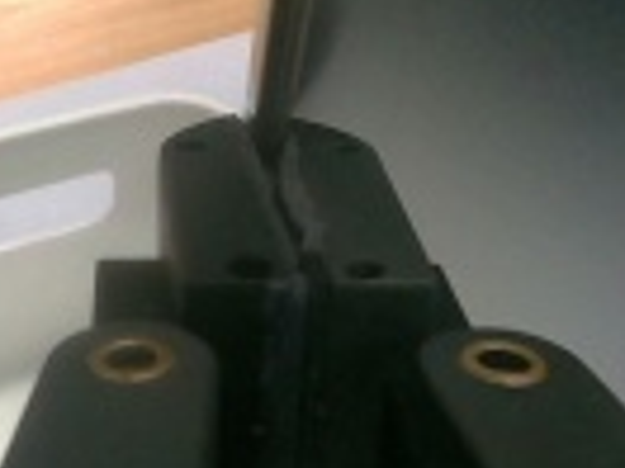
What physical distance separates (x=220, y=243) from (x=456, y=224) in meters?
0.07

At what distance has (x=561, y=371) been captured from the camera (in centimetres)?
8.1

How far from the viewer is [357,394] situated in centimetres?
8.9

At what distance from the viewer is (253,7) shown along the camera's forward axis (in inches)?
16.89

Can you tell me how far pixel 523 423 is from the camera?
0.07 metres

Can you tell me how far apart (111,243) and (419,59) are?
16.1 centimetres

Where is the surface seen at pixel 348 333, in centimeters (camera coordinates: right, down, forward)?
(0.3, 0.8, 8.7)

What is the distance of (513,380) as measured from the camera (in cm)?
7.9

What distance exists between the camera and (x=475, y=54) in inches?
5.07

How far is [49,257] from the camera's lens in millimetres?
267

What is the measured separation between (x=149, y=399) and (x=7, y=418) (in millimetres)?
227

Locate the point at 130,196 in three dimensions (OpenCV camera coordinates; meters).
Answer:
(-0.047, -0.010, 0.262)

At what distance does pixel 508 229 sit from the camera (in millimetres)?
157

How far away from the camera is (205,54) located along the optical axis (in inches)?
15.05

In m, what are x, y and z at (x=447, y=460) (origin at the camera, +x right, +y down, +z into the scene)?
(0.009, 0.016, 0.074)

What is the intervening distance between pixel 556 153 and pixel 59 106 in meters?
0.25

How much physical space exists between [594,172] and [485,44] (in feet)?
0.10
